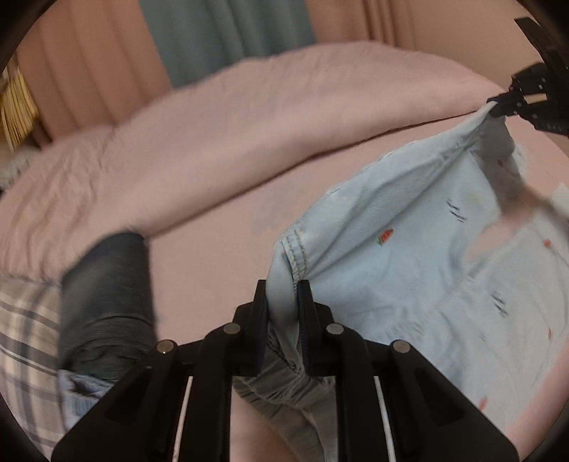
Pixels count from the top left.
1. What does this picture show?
Black grippers are holding a pale blue piece of fabric over a bed with pink bedding, with a dark folded cloth and a plaid cloth off to the left.
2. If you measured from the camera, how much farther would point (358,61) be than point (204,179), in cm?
19.5
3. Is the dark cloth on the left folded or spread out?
It is folded.
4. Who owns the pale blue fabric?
I can't tell from the photo who owns it.
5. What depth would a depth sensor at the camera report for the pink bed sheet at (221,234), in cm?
27.4
